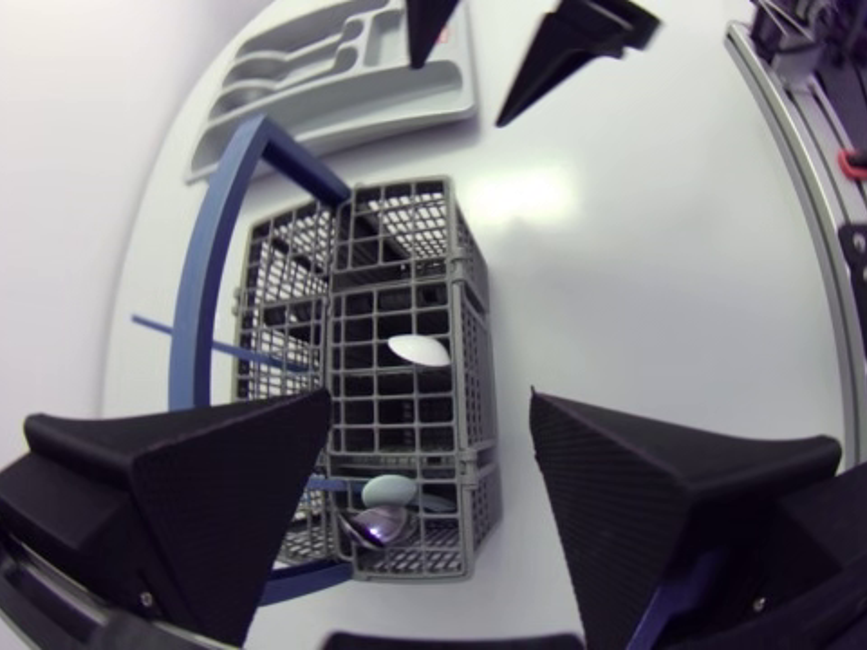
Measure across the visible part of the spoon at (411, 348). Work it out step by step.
Physical size ≈ 3.0 cm
Edge pixels: (388, 345), (449, 354)
Size in pixels = √((449 − 388)² + (354 − 345)²) = 62 px
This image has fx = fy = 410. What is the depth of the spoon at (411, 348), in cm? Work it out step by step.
Distance = focal length × physical size ÷ size in pixels = 410 × 3.0 ÷ 62 = 19.8 cm
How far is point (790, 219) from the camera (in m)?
0.274
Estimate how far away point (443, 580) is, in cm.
16.2
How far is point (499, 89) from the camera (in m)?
0.392
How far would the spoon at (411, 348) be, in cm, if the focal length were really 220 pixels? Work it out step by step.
Distance = focal length × physical size ÷ size in pixels = 220 × 3.0 ÷ 62 = 10.6 cm
